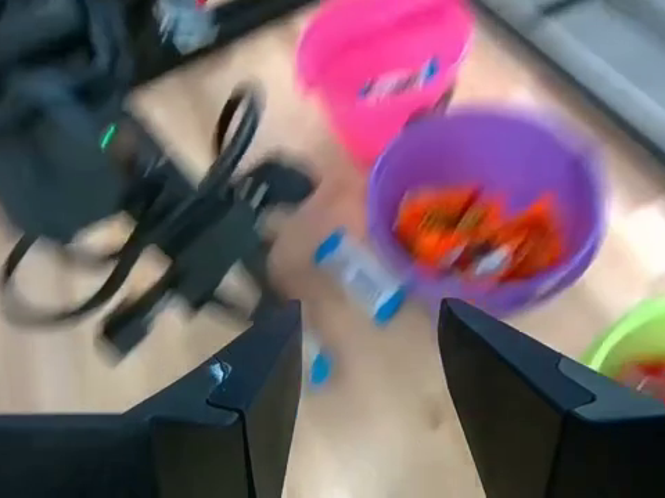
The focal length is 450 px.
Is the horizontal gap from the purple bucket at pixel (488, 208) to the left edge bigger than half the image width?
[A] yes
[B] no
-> [A]
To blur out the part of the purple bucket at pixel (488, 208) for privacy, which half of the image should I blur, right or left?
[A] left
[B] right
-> [B]
